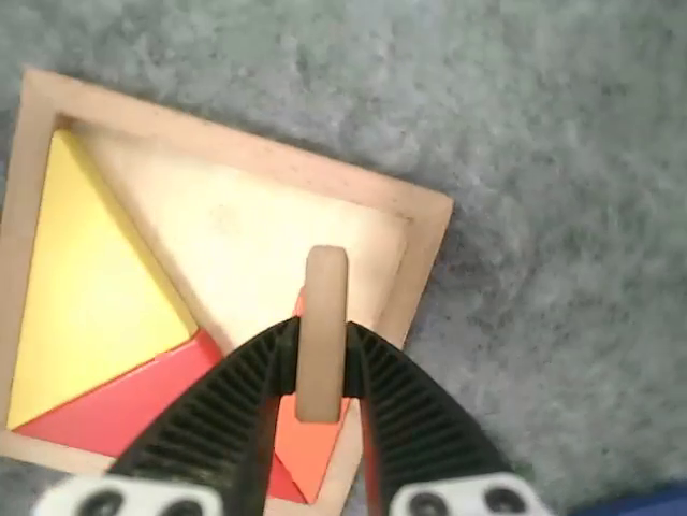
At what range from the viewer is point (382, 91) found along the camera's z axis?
141 millimetres

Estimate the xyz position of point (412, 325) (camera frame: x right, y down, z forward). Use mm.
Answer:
(24, 24, 158)

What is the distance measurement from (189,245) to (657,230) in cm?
14.4

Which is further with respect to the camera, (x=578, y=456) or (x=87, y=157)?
(x=578, y=456)

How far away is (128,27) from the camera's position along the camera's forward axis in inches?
5.34

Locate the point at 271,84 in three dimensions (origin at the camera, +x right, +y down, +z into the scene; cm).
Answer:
(-1.9, -4.8, 14.0)

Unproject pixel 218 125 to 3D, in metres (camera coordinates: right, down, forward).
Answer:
(-0.034, -0.035, 0.137)

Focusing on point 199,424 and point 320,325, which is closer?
point 199,424

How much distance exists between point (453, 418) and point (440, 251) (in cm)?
6.8

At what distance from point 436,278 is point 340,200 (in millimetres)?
39

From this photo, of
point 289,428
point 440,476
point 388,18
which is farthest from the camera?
point 289,428

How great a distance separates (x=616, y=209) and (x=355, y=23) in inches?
3.74

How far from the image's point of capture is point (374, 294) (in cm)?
15.4

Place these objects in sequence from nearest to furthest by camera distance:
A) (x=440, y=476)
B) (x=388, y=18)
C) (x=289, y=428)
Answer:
(x=440, y=476), (x=388, y=18), (x=289, y=428)

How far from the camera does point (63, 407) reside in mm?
154

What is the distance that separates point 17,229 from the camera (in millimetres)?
143

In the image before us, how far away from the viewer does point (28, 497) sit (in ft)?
0.57

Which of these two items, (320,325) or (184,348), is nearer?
(320,325)

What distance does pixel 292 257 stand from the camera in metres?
0.15

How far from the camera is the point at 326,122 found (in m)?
0.14

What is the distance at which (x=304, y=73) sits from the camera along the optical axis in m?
0.14

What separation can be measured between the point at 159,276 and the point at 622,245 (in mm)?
142

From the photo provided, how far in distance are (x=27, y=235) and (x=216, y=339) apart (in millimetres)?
63
